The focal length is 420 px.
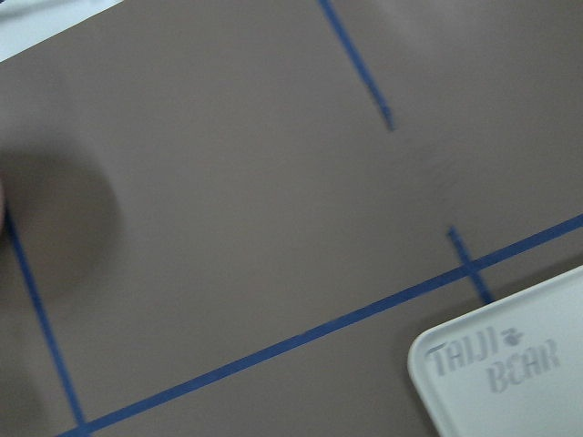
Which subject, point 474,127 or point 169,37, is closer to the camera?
point 474,127

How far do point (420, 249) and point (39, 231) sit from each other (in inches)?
14.99

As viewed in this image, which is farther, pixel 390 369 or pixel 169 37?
pixel 169 37

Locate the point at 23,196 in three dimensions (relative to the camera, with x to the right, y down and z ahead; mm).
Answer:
(-281, -26, 443)

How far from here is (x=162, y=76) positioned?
1.437 ft

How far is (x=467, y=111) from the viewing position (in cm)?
39.5

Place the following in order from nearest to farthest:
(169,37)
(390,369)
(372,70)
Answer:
(390,369) < (372,70) < (169,37)

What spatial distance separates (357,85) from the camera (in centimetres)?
41.1

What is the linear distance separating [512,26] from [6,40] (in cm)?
52.9

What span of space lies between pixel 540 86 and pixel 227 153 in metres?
0.300

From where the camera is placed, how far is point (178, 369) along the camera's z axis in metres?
0.403

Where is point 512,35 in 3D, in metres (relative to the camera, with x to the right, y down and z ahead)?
(0.208, -0.175, 0.398)

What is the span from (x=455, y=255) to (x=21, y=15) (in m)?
0.526

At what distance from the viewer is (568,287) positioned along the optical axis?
365mm

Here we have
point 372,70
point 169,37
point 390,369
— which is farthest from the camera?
point 169,37

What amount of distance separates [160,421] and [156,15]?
410 millimetres

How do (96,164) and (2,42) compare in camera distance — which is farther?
(2,42)

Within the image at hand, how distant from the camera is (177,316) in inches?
16.09

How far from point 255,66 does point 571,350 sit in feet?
1.277

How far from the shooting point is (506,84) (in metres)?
0.393

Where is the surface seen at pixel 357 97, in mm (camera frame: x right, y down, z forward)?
(63, -119, 410)

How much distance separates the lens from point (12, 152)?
17.70 inches

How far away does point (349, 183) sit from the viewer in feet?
1.318
